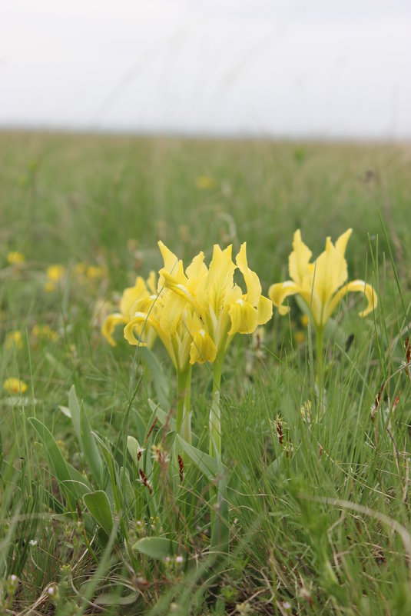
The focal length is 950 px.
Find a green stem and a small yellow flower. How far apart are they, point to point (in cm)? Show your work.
Green stem: at (216, 410), depth ≈ 54.3 cm
Small yellow flower: at (319, 281), depth ≈ 59.5 cm
Difference in the image plane ≈ 10.0 cm
Depth difference = 59.5 − 54.3 = 5.2 cm
Distance = √(difference in the image plane² + depth difference²) = √(10.0² + 5.2²) = 11.3 cm
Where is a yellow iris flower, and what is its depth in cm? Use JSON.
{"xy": [214, 312], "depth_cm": 52.0}
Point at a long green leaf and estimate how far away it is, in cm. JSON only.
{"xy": [85, 436], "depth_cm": 56.0}
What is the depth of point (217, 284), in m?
0.517
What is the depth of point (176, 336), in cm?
52.5
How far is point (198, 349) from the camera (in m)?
0.509
